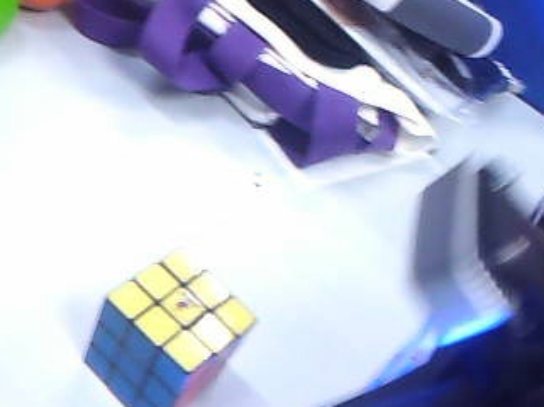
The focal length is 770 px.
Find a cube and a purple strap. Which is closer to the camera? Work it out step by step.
Cube: pixel (172, 324), depth ≈ 36.7 cm
Purple strap: pixel (319, 126), depth ≈ 55.1 cm
Depths: 36.7 < 55.1
Closer: cube
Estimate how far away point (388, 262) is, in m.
0.542
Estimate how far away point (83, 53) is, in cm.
60.4
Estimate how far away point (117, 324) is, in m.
0.372
